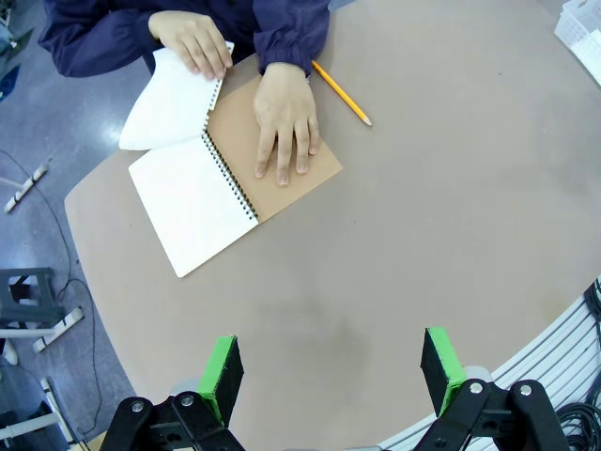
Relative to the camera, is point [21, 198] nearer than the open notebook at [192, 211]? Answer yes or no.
no
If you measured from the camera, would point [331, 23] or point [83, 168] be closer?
The nearer one is point [331, 23].
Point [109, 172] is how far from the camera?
Its depth is about 51.6 centimeters.
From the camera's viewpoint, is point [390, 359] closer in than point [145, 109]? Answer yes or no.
yes
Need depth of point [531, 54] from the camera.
The depth is 42.5 centimeters.
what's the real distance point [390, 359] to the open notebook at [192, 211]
The distance is about 33.6 centimeters.
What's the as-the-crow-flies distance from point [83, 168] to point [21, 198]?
Approximately 63.5 centimeters.
